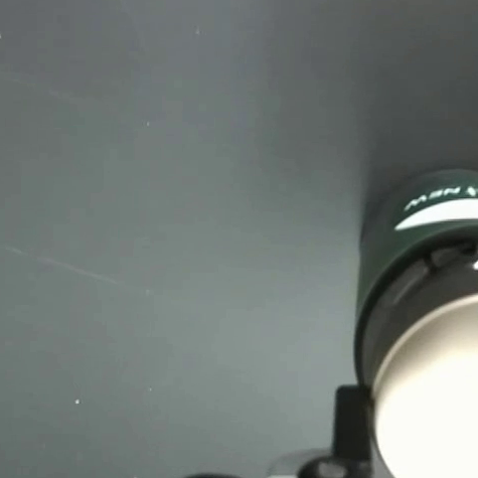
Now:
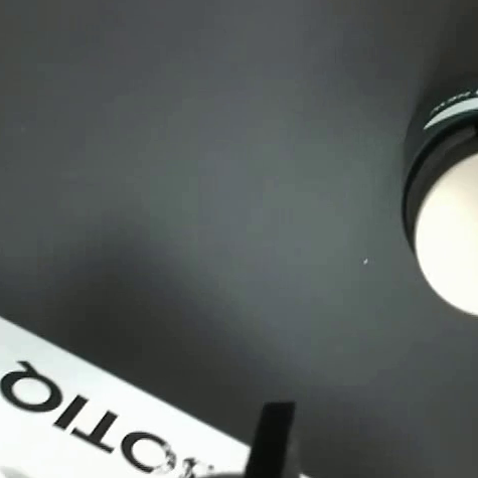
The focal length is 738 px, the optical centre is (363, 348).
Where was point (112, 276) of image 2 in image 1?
out of view
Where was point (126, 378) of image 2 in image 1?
out of view
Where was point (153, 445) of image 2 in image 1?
out of view
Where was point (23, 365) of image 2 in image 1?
out of view
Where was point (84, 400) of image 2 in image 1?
out of view
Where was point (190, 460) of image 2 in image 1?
out of view
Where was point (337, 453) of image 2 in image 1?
out of view
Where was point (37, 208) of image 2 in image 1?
out of view
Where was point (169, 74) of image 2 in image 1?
out of view
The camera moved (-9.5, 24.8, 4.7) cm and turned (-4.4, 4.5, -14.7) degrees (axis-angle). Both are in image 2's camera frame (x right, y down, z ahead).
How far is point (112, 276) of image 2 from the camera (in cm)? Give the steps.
Same point in image 1: out of view, so can't triangulate
Depth ≈ 36.3 cm
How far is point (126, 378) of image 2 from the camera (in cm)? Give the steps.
Same point in image 1: out of view, so can't triangulate
Depth ≈ 39.2 cm
